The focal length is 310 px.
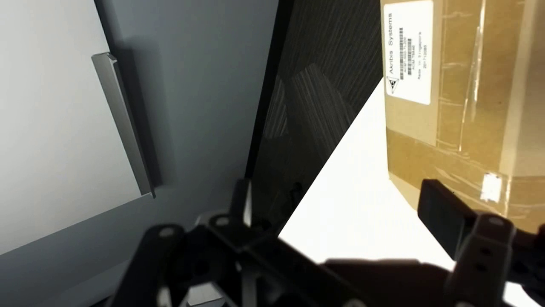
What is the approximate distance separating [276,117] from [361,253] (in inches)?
63.53

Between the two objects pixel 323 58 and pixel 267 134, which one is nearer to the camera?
pixel 323 58

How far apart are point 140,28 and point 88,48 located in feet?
0.668

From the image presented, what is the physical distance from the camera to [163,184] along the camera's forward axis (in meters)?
2.176

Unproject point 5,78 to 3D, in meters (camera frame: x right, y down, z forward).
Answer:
(-0.948, -0.267, 1.099)

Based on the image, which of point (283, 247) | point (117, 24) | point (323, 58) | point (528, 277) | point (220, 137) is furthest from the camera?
point (220, 137)

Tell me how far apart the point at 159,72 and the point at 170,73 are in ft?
0.168

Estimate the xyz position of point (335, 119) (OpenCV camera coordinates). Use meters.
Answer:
(0.303, -0.179, 1.568)

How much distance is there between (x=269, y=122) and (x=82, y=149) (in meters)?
1.104

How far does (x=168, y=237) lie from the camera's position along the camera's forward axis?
105 millimetres

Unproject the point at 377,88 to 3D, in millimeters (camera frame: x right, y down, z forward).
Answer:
(113, -73, 346)

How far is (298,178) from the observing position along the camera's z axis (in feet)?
6.901

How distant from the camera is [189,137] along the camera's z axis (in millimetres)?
1916

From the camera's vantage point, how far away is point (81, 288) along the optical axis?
272.4cm

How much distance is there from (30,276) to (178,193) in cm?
113.1

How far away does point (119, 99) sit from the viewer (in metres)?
1.368

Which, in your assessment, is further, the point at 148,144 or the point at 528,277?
the point at 148,144

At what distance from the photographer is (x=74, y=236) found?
2.067m

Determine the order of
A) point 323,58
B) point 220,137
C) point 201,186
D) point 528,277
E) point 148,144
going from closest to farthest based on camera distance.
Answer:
point 528,277 < point 323,58 < point 148,144 < point 220,137 < point 201,186

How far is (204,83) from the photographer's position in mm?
1627

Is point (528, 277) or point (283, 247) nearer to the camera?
point (283, 247)

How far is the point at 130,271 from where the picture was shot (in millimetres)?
90

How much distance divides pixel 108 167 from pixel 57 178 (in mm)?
236
